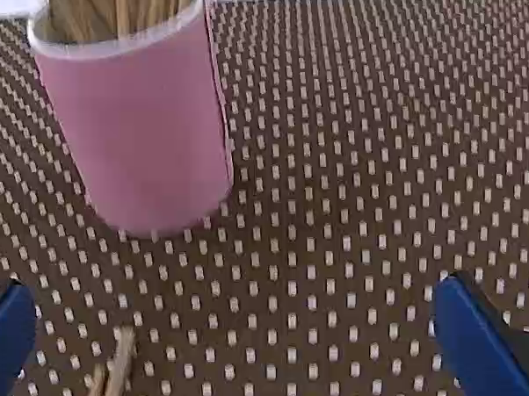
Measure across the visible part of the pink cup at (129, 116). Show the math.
Real size ≈ 7.4 cm
Opposite edges: (61, 128), (222, 101)
Size in pixels = √((222 - 61)² + (128 - 101)²) = 163 px
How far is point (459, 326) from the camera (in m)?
0.102
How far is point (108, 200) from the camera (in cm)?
25.9
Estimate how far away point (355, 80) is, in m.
0.343
